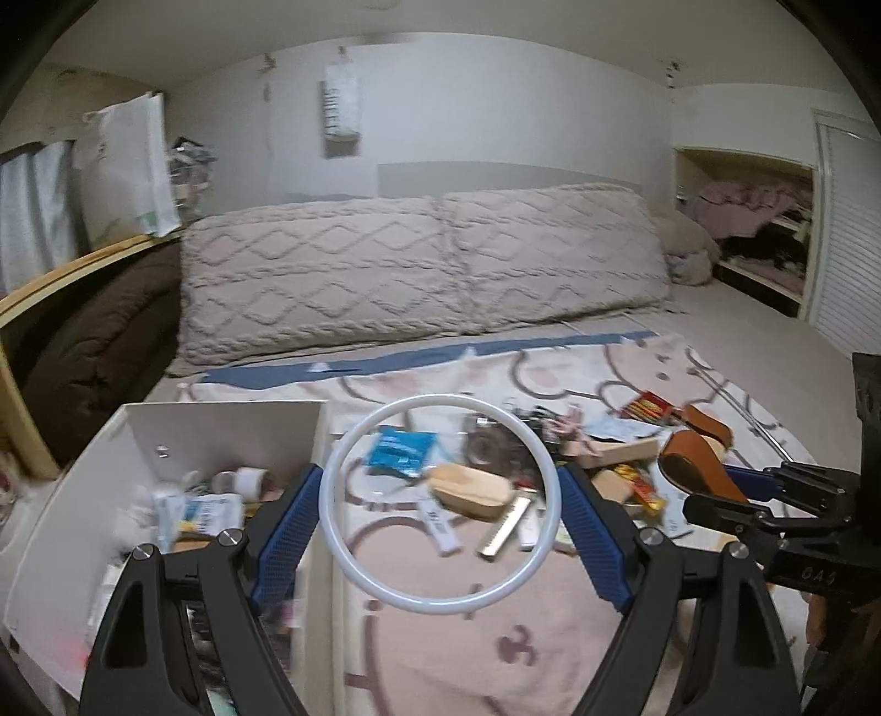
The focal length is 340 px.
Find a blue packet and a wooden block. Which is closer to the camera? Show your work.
Blue packet: at (401, 449), depth ≈ 36.8 cm
Wooden block: at (468, 487), depth ≈ 32.2 cm
Compare the depths: 32.2 < 36.8
Closer: wooden block
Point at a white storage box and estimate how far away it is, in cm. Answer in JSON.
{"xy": [231, 424], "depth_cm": 29.7}
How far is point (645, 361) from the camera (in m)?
0.535
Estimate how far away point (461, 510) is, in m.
0.326
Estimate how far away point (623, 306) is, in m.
0.786
